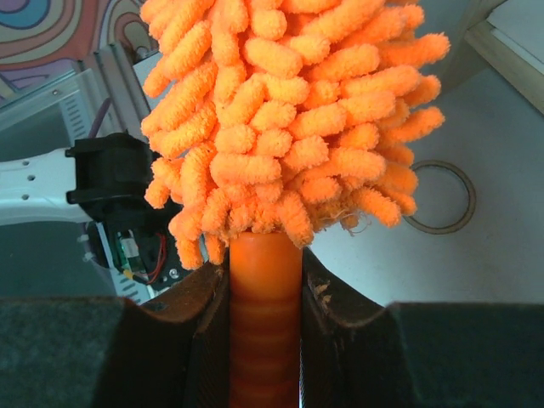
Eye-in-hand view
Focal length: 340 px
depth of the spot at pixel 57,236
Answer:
468 mm
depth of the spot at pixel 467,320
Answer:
33 mm
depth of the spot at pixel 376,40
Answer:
85 mm
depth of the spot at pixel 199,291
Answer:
87 mm
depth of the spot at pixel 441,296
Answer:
373 mm
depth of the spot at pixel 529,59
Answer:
297 mm
